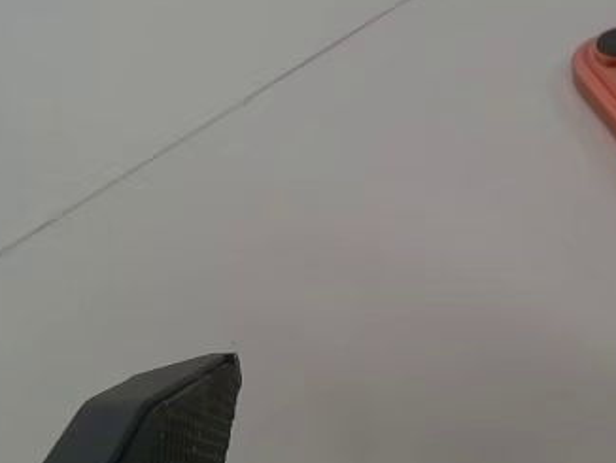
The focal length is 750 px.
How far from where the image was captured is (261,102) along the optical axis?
274 millimetres

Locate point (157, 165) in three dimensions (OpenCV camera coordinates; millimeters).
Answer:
(-50, -22, 269)

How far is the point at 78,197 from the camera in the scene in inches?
10.73

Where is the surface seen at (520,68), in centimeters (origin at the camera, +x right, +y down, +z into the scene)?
(6.9, -5.3, 23.9)

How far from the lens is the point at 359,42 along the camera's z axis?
28.0 centimetres

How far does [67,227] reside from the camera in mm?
263

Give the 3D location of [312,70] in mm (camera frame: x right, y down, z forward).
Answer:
(3, -57, 277)

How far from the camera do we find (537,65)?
238mm

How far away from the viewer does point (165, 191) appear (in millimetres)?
258

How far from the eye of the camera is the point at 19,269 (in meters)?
0.257

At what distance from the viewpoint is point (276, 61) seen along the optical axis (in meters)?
0.288

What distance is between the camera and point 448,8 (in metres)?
0.276

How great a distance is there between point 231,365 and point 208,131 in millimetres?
182
